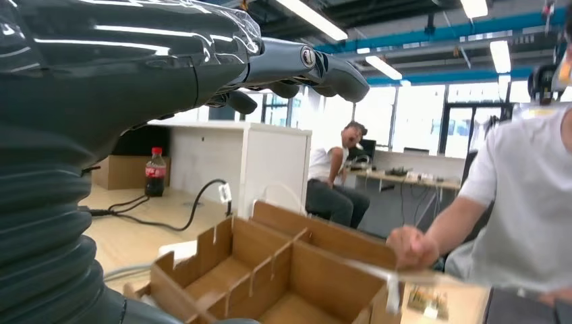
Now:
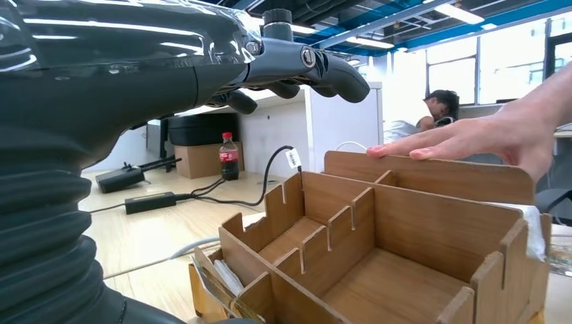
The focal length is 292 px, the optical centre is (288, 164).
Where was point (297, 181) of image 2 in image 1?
[228, 225]
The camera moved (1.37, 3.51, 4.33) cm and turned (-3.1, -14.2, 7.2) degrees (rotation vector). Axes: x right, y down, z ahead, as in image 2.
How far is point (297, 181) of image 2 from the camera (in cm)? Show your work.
Same point in image 1: (228, 225)
Lens distortion: small
Corrected for the turn = (228, 225) rotated by (3.1, 14.2, -7.2) degrees = (308, 210)
Disparity in y = 210 - 181 = 29 px
Pixels from centre = 210 - 164 = 46 px
Depth = (focal length · move down - pixels from centre · move ahead) / disparity = (292 · 3.51 - 46 · 4.33) / 29 = (1024.92 - 199.18) / 29 = 825.74 / 29 = 28.5 cm
